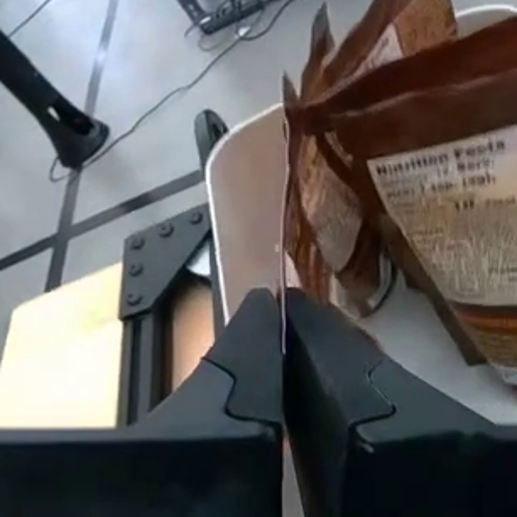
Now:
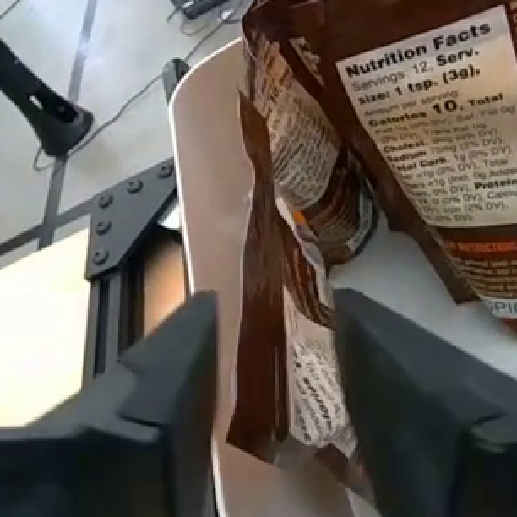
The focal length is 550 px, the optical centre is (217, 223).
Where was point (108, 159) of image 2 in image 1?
[123, 172]
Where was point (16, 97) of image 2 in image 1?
[33, 107]
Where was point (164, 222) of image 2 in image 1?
[194, 267]
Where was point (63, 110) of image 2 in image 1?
[79, 122]
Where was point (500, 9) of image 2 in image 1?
[515, 130]
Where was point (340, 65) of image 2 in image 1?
[370, 163]
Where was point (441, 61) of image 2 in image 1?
[461, 168]
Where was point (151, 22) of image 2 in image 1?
[168, 36]
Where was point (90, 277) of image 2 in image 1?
[123, 317]
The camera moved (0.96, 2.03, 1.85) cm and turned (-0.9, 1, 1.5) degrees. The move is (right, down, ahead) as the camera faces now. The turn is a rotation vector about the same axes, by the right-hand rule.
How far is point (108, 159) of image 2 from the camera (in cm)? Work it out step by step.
Same point in image 1: (123, 172)
Lens distortion: small
Corrected for the turn = (123, 172) rotated by (0.9, -1, -1.5) degrees = (112, 166)
Shift in y = 166 - 159 = 7 px, too small to triangulate
Depth ~ 204.9 cm
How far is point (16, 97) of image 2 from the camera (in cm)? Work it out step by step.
Same point in image 1: (33, 107)
Lens distortion: small
Corrected for the turn = (33, 107) rotated by (0.9, -1, -1.5) degrees = (18, 102)
Shift in y = 102 - 97 = 5 px, too small to triangulate
Depth ~ 213.3 cm
